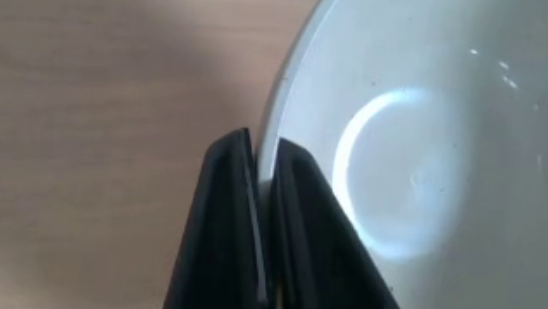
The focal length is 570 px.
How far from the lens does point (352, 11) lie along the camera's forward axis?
0.466 ft

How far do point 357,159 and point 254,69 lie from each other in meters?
0.088

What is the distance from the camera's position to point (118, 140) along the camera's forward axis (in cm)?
19.4

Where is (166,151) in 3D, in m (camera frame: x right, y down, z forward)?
(-0.040, -0.001, 0.203)

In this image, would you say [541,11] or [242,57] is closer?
[541,11]

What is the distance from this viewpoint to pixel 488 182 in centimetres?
18.0

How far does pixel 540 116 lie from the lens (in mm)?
177

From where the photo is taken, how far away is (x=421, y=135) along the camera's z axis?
0.581ft

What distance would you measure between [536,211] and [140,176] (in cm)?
12.8

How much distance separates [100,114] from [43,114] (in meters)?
0.020

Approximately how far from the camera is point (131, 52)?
21.4 cm

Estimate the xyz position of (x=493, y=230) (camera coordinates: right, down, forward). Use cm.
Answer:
(6.8, 2.4, 17.9)

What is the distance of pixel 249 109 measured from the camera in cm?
23.3

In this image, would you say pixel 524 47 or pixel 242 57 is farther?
pixel 242 57

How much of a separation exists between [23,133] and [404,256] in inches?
5.05

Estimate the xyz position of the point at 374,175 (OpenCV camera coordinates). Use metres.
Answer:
(0.030, 0.006, 0.174)

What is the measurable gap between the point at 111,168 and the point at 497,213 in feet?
0.413

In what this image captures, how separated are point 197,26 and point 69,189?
3.69 inches

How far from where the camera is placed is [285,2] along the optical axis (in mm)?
275

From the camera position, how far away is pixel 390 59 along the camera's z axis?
164 mm
